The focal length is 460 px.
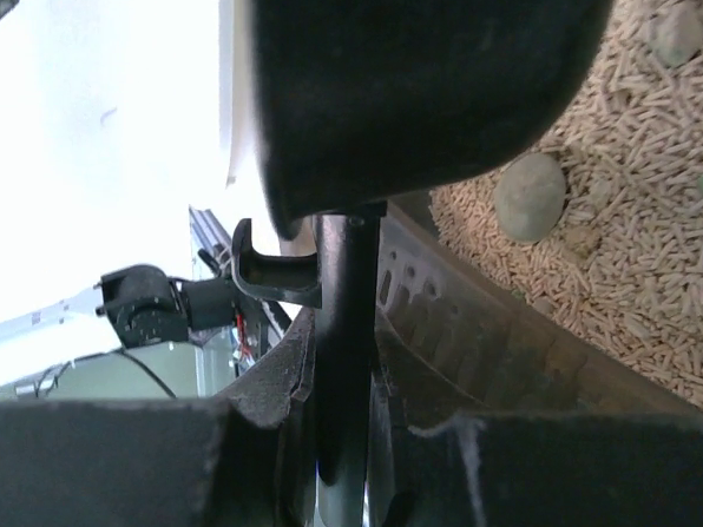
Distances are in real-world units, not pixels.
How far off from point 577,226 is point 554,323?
0.167ft

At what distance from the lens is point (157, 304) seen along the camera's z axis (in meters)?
0.51

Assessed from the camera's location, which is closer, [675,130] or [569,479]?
[569,479]

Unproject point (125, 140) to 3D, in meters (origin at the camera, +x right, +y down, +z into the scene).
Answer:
(-0.359, -0.195, 0.724)

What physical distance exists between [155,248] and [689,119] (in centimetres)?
84.0

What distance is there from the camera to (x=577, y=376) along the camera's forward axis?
0.10m

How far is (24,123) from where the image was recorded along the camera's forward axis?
0.65m

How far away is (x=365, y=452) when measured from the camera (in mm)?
106

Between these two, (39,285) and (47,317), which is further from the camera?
(39,285)

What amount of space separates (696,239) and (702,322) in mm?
22

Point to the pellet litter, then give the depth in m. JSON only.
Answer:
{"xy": [629, 261], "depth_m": 0.131}

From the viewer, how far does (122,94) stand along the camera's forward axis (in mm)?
692

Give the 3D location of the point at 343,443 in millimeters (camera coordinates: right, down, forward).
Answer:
(-2, 41, 105)

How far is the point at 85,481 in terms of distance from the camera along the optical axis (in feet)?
0.12

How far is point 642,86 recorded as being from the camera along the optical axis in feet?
0.39

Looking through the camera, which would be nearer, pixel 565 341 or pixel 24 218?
pixel 565 341

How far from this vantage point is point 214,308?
1.821 feet

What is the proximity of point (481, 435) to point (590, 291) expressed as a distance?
0.12m
